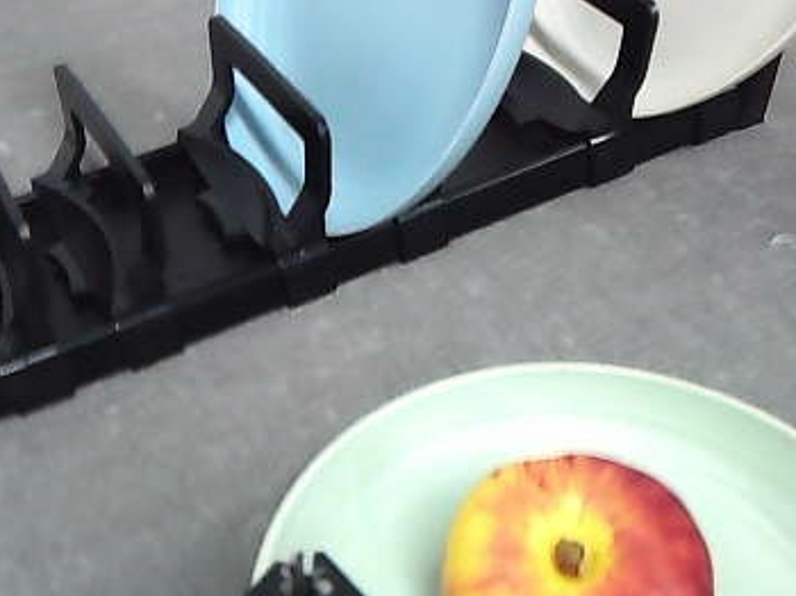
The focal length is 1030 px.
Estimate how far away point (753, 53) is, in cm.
42.2
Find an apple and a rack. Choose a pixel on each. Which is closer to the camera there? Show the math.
Apple: at (576, 565), depth ≈ 26.7 cm
Rack: at (71, 280), depth ≈ 42.6 cm
Comparison: 26.7 < 42.6
Closer: apple
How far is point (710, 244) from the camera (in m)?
0.441
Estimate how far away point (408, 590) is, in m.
0.333
